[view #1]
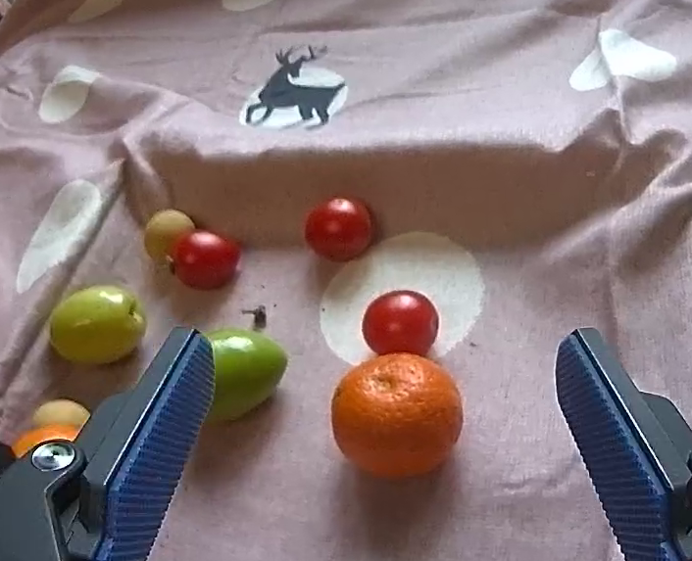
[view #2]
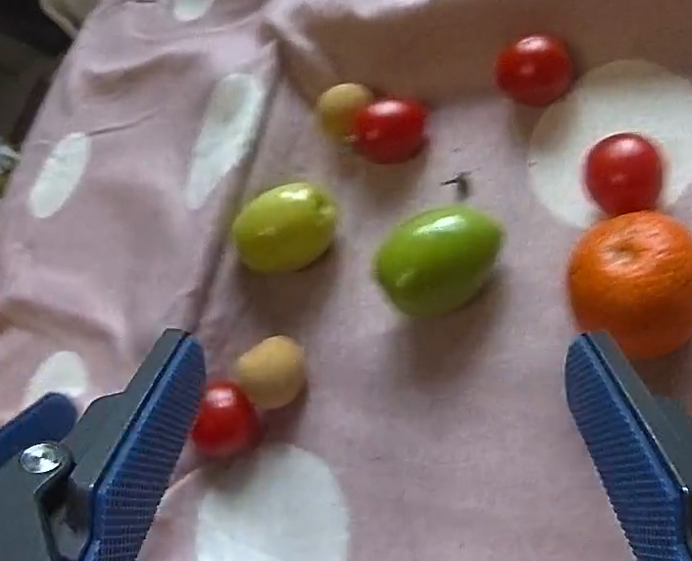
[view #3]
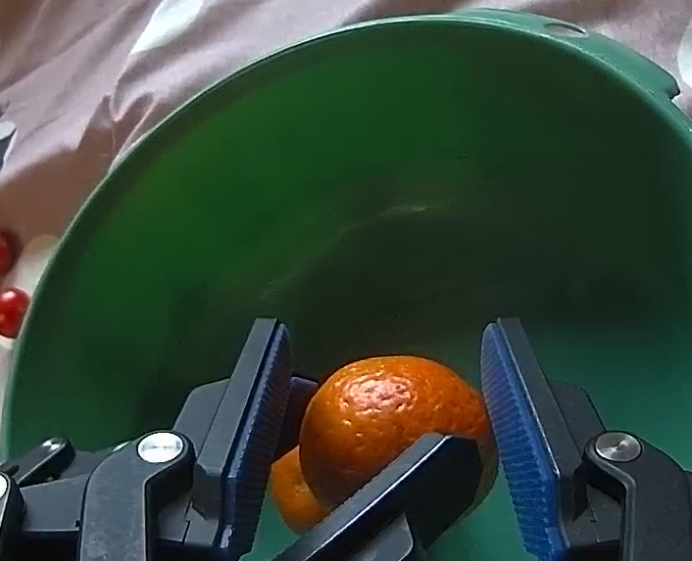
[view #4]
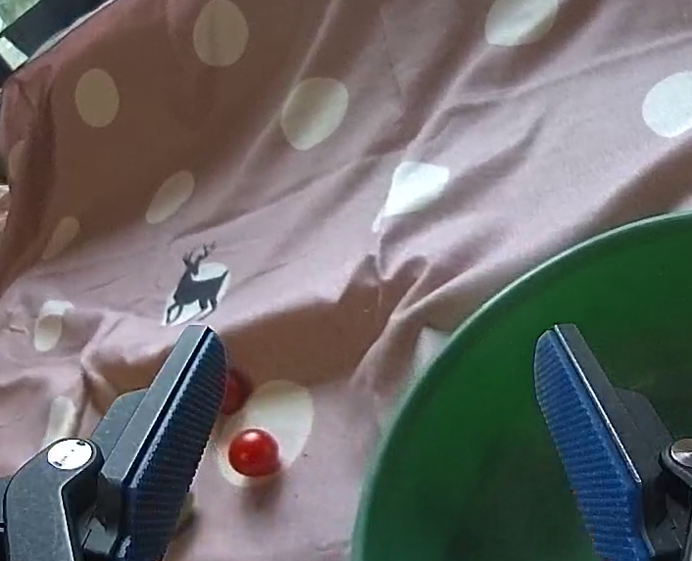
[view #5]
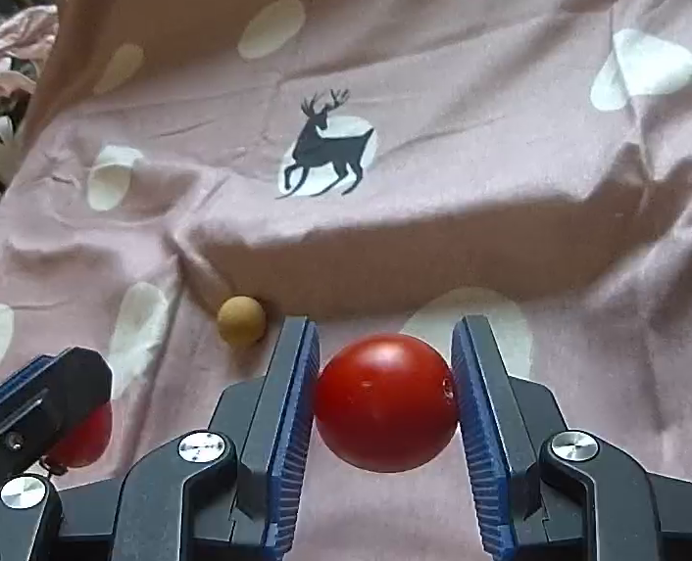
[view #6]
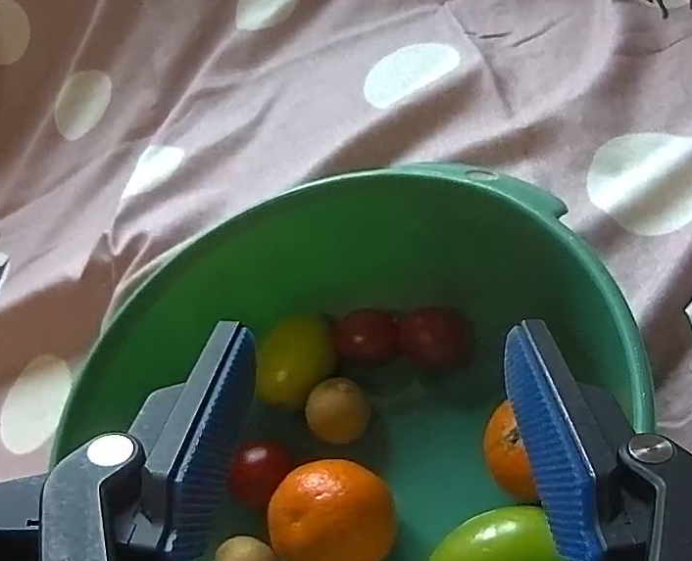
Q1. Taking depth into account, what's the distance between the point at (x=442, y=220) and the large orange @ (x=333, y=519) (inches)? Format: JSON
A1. {"value_in": 5}

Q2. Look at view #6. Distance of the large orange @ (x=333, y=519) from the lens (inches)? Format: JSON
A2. {"value_in": 7}

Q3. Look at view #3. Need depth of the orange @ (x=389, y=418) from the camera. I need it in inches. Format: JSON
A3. {"value_in": 5}

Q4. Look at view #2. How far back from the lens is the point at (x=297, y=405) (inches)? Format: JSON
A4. {"value_in": 9}

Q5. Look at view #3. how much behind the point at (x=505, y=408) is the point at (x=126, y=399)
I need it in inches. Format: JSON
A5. {"value_in": 4}

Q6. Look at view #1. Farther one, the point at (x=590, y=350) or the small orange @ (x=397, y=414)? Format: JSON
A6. {"value": "small orange @ (x=397, y=414)"}

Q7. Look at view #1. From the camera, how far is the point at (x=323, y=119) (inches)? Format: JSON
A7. {"value_in": 13}

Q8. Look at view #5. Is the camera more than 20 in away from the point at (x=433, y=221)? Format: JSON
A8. {"value": false}

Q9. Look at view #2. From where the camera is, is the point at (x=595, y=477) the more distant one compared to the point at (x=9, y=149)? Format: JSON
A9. {"value": false}

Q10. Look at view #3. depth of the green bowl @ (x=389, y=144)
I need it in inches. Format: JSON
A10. {"value_in": 8}

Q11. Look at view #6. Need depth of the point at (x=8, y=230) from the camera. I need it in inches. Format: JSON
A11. {"value_in": 19}

